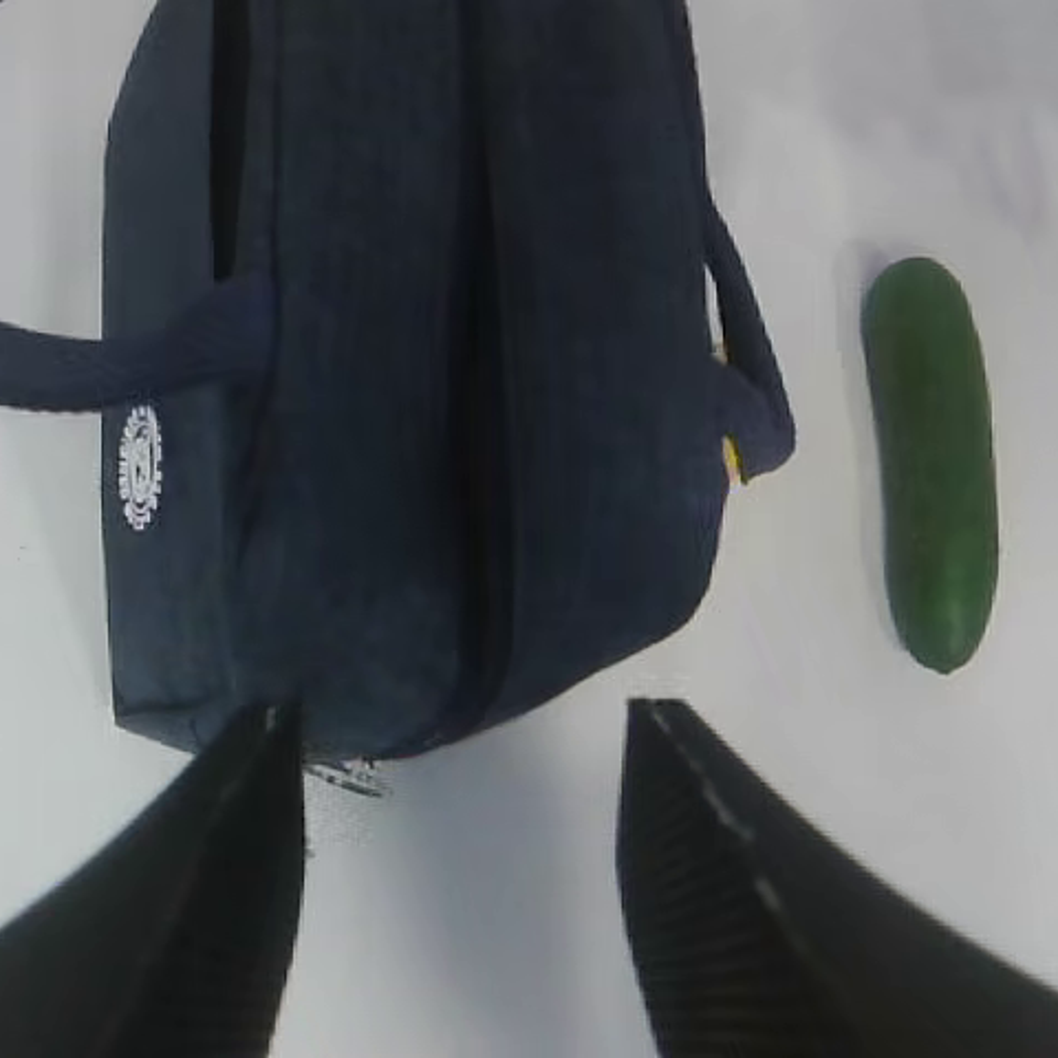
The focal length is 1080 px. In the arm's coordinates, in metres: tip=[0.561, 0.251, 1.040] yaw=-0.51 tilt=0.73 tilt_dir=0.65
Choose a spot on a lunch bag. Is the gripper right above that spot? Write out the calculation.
Lunch bag: at (400, 331)
Going straight down, the gripper lands at: (191, 801)
Offset right in the image ≈ 0.009 m
Offset up in the image ≈ 0.082 m
Image right, in the arm's axes = (cos(yaw), sin(yaw)) = (cos(-0.51), sin(-0.51)) = (0.873, -0.488)
Image up, in the arm's axes = (-sin(yaw), cos(yaw)) = (0.488, 0.873)
Move = offset right * image right + offset up * image up = 0.009 * (0.873, -0.488) + 0.082 * (0.488, 0.873) = (0.048, 0.067) m
Target = tip + move = (0.561, 0.251) + (0.048, 0.067) = (0.609, 0.318) m
Distance to move = sqrt(0.048^2 + 0.067^2) = 0.082 m
Lined up (within 0.02 m)? 0.082 >= 0.02, so no
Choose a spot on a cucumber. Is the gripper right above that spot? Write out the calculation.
Cucumber: at (933, 490)
Going straight down, the gripper lands at: (191, 801)
Offset right in the image ≈ 0.272 m
Offset up in the image ≈ 0.119 m
Image right, in the arm's axes = (cos(yaw), sin(yaw)) = (cos(-0.51), sin(-0.51)) = (0.873, -0.488)
Image up, in the arm's axes = (-sin(yaw), cos(yaw)) = (0.488, 0.873)
Move = offset right * image right + offset up * image up = 0.272 * (0.873, -0.488) + 0.119 * (0.488, 0.873) = (0.296, -0.029) m
Target = tip + move = (0.561, 0.251) + (0.296, -0.029) = (0.857, 0.222) m
Distance to move = sqrt(0.296^2 + (-0.029)^2) = 0.297 m
Lined up (within 0.02 m)? 0.297 >= 0.02, so no
